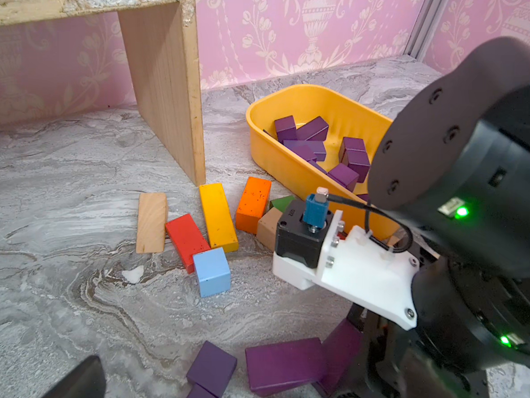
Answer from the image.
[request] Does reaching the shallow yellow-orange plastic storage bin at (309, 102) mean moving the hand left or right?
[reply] Right.
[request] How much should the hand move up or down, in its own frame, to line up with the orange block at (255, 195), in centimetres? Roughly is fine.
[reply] Down by 7 centimetres.
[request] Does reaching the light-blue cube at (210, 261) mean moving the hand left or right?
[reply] Left.
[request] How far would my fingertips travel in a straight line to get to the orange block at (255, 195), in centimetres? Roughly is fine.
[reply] Roughly 26 centimetres.
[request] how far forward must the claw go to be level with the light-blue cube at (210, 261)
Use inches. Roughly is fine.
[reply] Roughly 7 inches.
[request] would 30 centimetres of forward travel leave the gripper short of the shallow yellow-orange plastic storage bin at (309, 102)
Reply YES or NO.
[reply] YES.
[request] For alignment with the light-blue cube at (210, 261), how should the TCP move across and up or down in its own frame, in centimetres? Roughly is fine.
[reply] Left by 4 centimetres / down by 9 centimetres.
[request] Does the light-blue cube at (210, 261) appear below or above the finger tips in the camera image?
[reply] Above.
